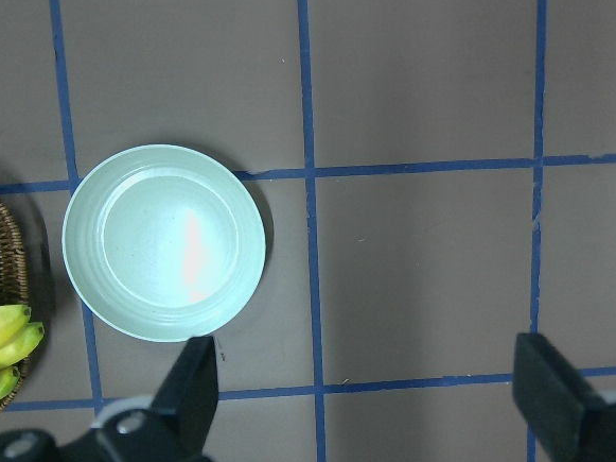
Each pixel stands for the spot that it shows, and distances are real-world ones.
> Straight-line distance, the point at (509, 444) to the point at (75, 138)?
57.1 cm.
> Quick one: depth of the point at (509, 77)?
49.5 cm.
> How far from the point at (450, 228) is the point at (250, 352)?
25.0 cm.
